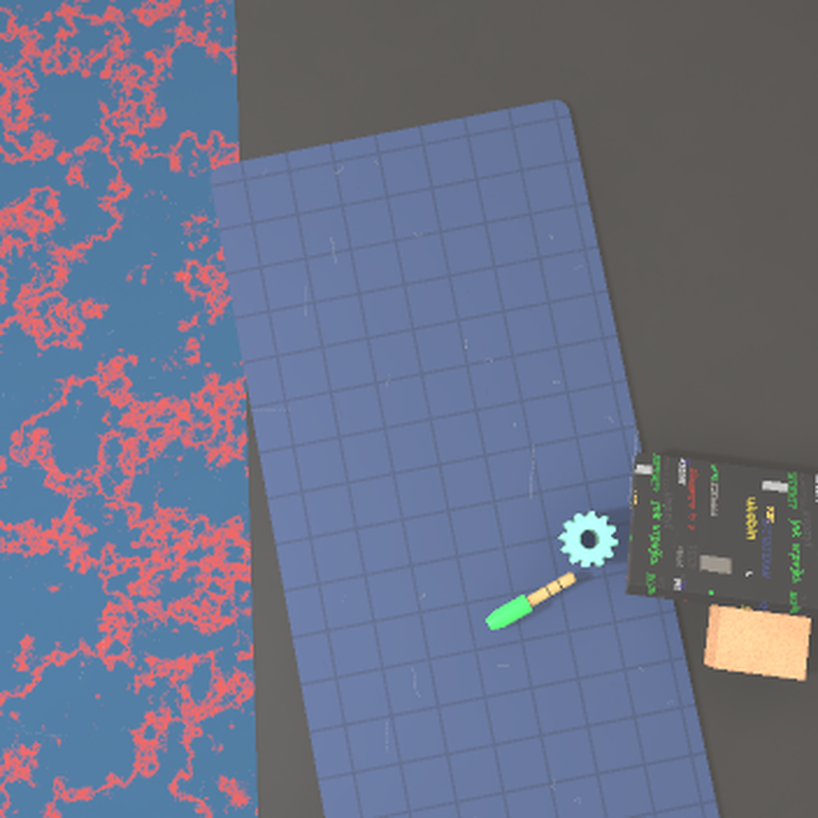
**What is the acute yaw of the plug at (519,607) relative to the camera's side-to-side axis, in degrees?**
29

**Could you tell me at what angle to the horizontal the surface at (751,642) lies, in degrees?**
0

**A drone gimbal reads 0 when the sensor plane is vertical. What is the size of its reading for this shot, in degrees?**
82

